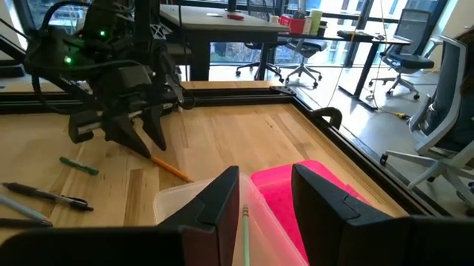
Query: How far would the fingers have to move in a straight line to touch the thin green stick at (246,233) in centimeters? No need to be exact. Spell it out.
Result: twenty-two centimetres
